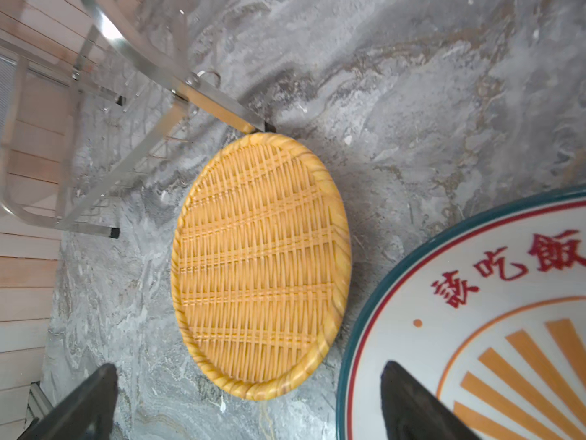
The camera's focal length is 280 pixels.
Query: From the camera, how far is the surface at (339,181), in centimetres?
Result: approx. 19.5 centimetres
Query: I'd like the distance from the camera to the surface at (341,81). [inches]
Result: approx. 8.0 inches
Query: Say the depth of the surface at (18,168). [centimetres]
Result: approx. 59.0 centimetres
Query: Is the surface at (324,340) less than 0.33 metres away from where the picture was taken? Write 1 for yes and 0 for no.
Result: 1
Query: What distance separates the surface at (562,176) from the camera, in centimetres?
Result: approx. 13.7 centimetres
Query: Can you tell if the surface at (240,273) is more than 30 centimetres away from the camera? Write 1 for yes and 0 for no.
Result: 0
